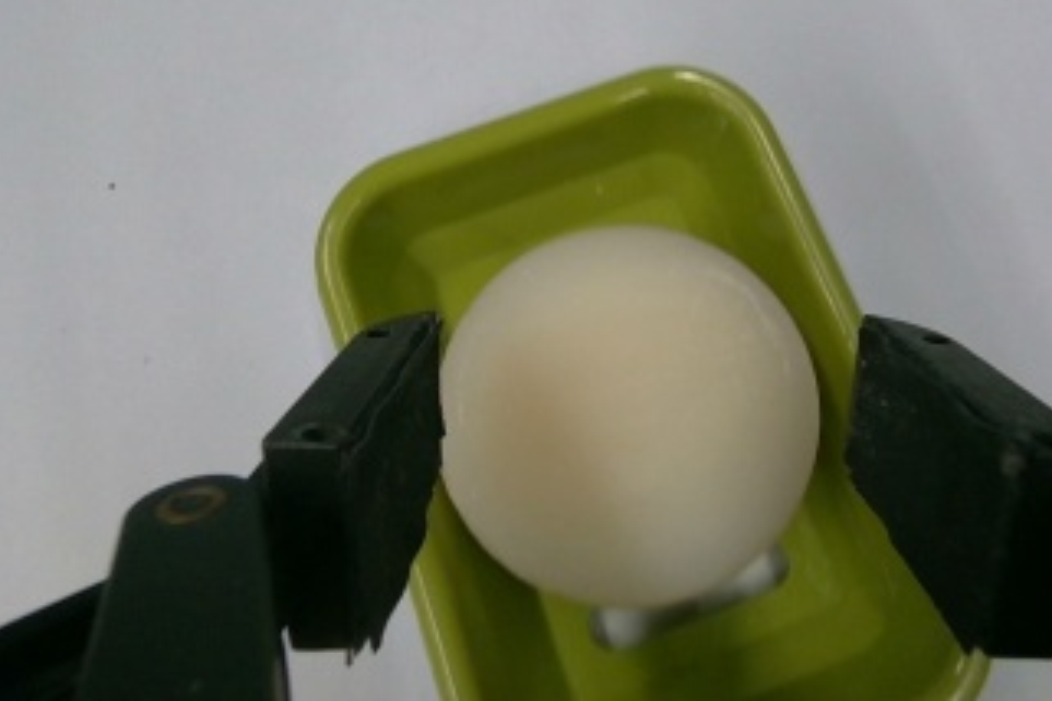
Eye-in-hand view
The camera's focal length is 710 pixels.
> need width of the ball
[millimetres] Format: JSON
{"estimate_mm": 65}
